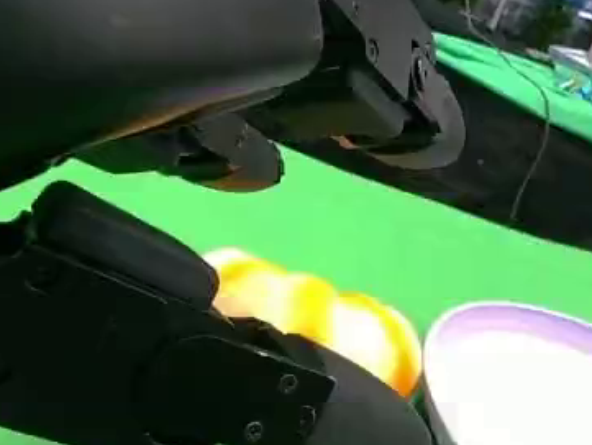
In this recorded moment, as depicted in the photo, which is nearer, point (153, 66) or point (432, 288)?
point (153, 66)

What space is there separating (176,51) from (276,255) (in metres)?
0.306

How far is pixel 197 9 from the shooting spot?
0.232 feet

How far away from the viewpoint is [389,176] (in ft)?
3.026

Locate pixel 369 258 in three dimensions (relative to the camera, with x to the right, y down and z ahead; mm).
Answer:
(47, 23, 410)

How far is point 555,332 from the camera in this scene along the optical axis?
339 millimetres

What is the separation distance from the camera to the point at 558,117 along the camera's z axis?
853 millimetres

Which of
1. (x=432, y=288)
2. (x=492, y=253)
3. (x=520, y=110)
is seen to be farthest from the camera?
(x=520, y=110)

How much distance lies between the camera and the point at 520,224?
91.1 centimetres

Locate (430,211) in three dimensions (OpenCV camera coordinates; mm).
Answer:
(113, -9, 536)

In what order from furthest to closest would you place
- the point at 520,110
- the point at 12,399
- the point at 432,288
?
the point at 520,110 > the point at 432,288 > the point at 12,399

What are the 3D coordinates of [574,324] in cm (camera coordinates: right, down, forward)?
(15.1, 5.5, 34.0)

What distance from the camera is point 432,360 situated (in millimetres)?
264

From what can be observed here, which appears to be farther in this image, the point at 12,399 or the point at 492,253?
the point at 492,253

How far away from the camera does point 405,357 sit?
0.240m

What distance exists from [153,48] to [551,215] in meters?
0.913

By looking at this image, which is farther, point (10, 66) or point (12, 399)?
point (12, 399)

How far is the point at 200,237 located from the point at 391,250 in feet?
0.446

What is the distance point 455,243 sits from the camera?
0.482 metres

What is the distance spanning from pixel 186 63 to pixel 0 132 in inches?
0.78

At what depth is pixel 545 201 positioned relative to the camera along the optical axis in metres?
0.893

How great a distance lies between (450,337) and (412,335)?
0.176 ft

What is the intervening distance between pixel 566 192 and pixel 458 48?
0.254 m
